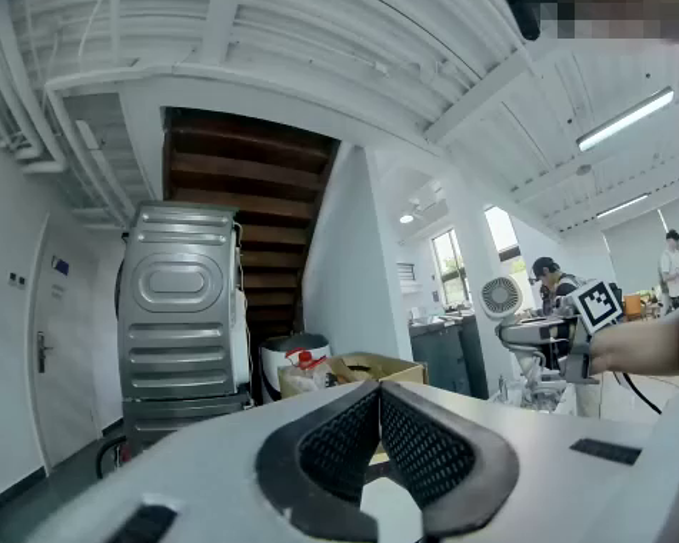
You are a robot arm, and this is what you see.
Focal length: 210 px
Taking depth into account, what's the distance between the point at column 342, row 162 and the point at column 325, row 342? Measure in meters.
1.581 m
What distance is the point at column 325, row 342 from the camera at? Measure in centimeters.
177.1 cm
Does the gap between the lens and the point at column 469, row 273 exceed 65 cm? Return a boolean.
true
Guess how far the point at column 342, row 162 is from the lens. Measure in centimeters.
183.0 cm
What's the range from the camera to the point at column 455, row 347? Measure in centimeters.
142.1 cm
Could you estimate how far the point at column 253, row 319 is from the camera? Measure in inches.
107.8 in
